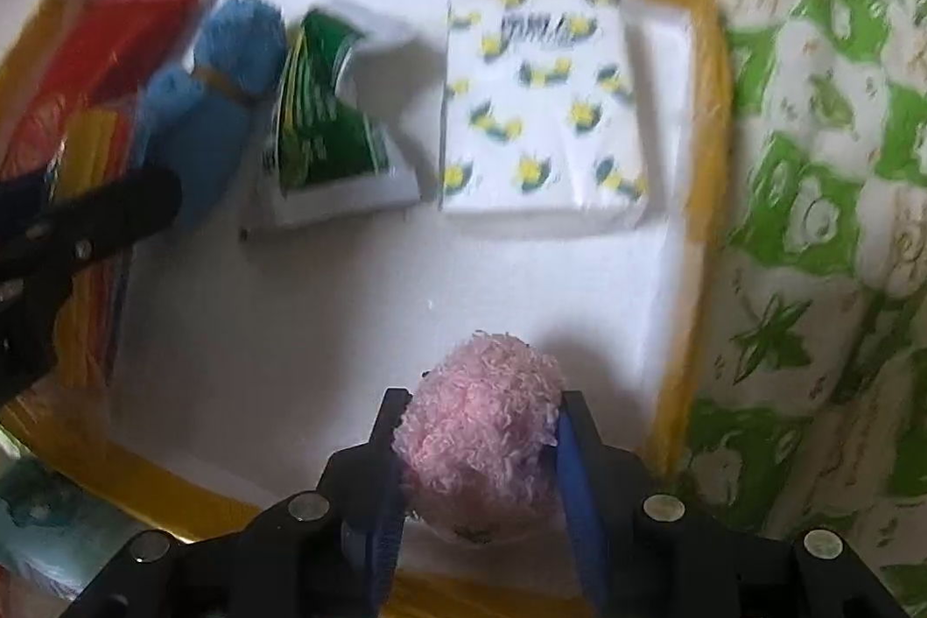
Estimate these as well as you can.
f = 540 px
What width must the gripper clear to close on the fluffy pink ball?
a: 0.031 m b: 0.058 m
Answer: a
Estimate the camera's range to the green-and-white patterned quilt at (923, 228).
a: 0.129 m b: 0.079 m
Answer: a
Hey, which is nearer the camera, the fluffy pink ball or the lemon-print tissue pack?
a: the lemon-print tissue pack b: the fluffy pink ball
Answer: b
